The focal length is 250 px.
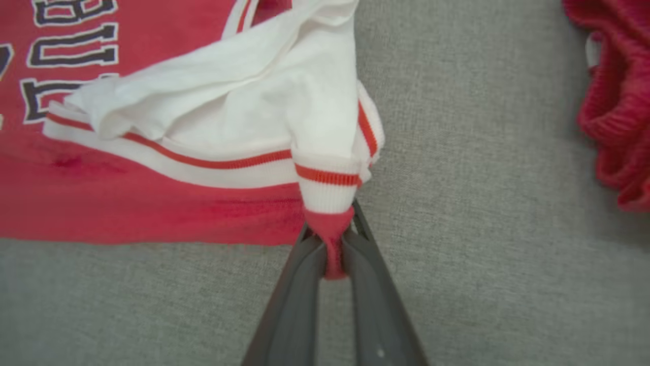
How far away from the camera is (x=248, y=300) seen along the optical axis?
11.2 centimetres

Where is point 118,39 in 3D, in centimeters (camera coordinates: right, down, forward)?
(-12.1, -8.3, 14.0)

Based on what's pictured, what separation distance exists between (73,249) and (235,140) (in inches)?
4.15

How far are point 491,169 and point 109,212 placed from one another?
18.1 centimetres

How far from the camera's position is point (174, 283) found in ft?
0.379

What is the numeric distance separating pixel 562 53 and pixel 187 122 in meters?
0.199

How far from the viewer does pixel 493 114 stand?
0.404ft

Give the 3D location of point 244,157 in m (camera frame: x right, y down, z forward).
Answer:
(-0.035, -0.011, 0.109)

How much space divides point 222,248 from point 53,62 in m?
0.157

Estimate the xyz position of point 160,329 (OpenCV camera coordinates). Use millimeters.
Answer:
(-77, 68, 113)

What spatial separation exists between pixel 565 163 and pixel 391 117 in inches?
3.43

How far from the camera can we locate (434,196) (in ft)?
0.375

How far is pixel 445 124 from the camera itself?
4.77 inches

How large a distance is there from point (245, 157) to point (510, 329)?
5.28 inches

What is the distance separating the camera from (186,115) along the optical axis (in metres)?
0.112

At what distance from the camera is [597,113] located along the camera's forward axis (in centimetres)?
11.0

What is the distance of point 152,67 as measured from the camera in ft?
0.371

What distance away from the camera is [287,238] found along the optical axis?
11.3 cm

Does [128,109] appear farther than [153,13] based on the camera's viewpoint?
No
